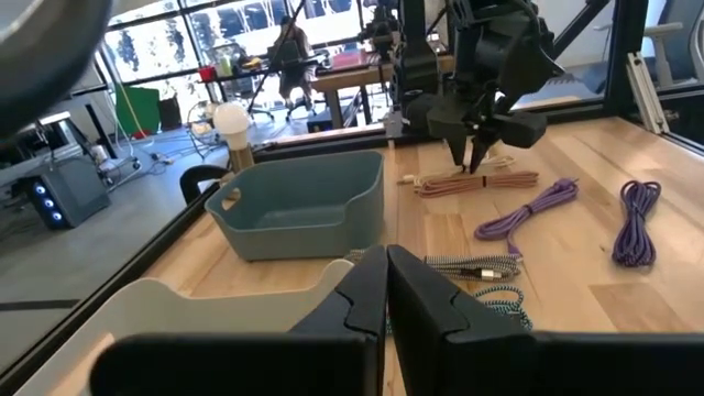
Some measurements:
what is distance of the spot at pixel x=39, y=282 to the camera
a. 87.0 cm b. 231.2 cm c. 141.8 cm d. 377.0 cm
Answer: b. 231.2 cm
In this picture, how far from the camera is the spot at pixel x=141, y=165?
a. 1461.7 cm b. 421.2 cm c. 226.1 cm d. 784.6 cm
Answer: b. 421.2 cm
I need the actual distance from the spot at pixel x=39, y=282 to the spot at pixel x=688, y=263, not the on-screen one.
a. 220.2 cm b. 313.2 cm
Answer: b. 313.2 cm
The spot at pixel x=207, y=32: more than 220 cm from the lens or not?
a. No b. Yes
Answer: b. Yes
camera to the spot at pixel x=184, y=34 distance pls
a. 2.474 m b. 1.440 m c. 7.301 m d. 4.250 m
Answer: d. 4.250 m
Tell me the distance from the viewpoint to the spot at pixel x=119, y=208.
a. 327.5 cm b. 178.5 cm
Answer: a. 327.5 cm
